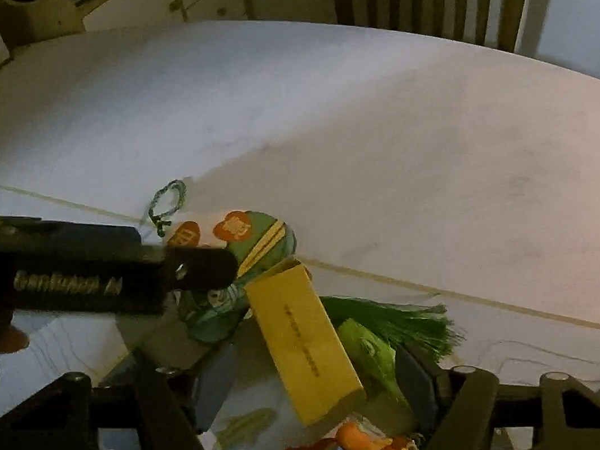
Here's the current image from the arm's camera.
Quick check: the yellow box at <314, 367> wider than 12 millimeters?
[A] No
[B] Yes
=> [B] Yes
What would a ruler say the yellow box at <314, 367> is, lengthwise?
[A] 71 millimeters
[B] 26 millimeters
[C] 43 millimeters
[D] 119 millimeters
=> [A] 71 millimeters
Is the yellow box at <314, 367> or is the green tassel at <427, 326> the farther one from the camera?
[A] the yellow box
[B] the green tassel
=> [B] the green tassel
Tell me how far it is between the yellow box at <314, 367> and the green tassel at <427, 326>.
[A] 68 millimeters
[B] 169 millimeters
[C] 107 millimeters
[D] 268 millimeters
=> [A] 68 millimeters
